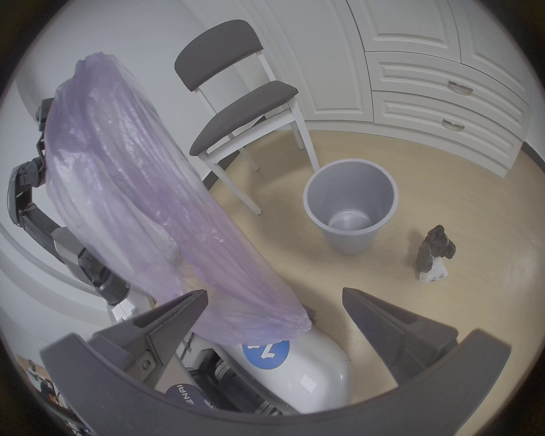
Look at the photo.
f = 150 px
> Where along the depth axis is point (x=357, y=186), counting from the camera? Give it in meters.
~0.421m
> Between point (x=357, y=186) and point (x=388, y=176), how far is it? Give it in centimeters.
~13.3cm
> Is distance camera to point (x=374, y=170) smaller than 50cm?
yes
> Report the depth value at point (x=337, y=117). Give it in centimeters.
~71.5cm
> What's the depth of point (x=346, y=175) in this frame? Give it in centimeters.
~40.7cm
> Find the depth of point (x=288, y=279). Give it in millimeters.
~524mm
